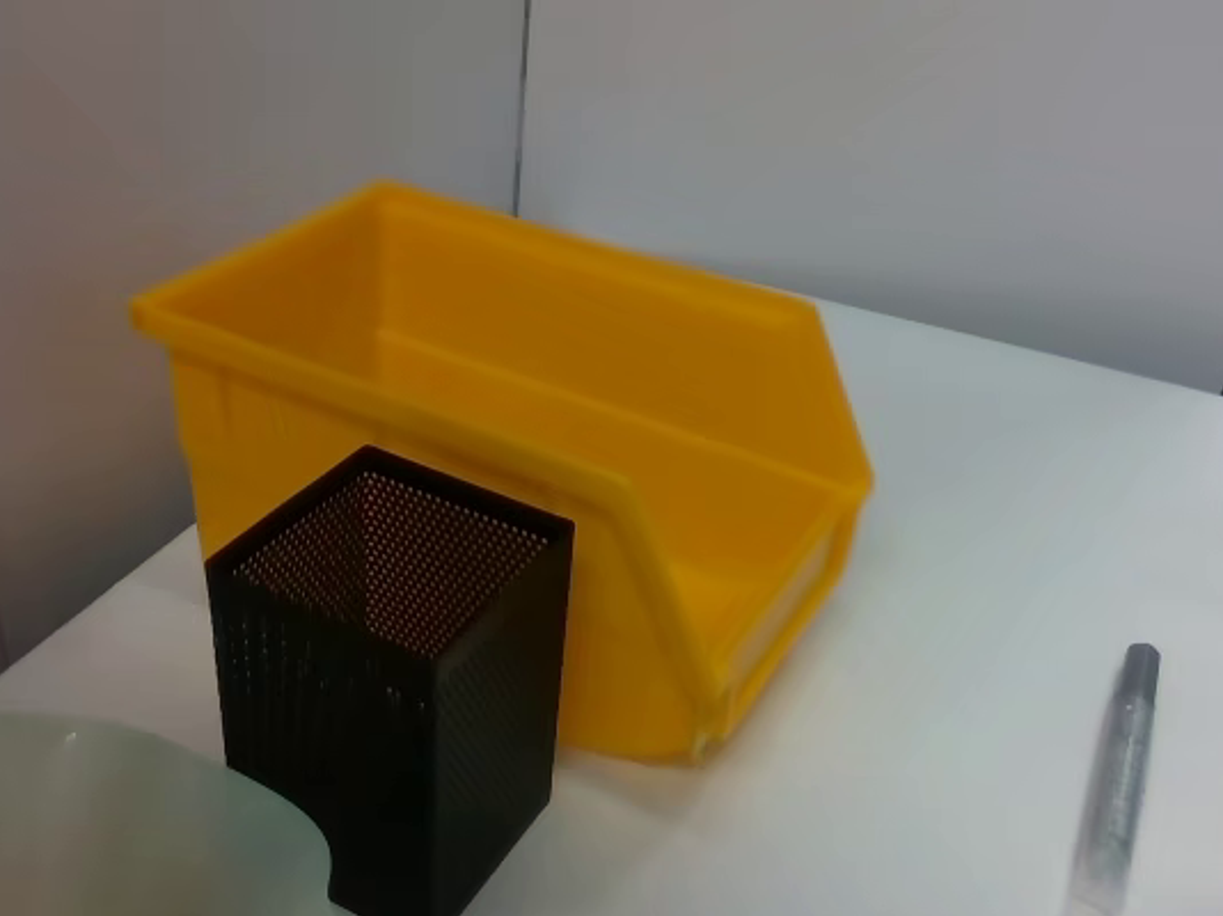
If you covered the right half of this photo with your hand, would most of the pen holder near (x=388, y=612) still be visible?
yes
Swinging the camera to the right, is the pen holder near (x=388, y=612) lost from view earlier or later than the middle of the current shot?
earlier
